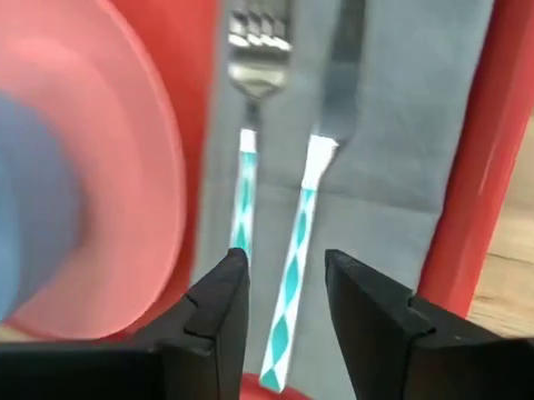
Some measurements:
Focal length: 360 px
[request] Is the blue-and-white handle near column 322, row 145 in line with the gripper's direction of pointing to within 1 cm?
[reply] no
[request] In this gripper-camera shot, is the fork near column 259, row 23 positioned within 9 cm of the fingertips, measured point to point?
[reply] no
[request] Can you tell me whether moving the gripper 10 cm forward would leave its fingertips short of the blue-and-white handle near column 322, row 145?
[reply] no
